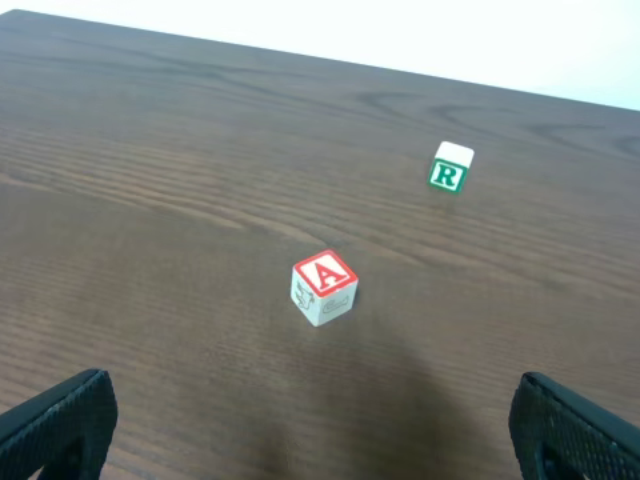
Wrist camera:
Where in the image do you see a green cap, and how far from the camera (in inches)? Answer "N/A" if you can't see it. N/A
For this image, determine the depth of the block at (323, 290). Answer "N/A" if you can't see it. Approx. 10.1 inches.
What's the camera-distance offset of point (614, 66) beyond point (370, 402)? Approx. 12.1 inches.
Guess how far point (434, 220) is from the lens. Approx. 14.2 inches.
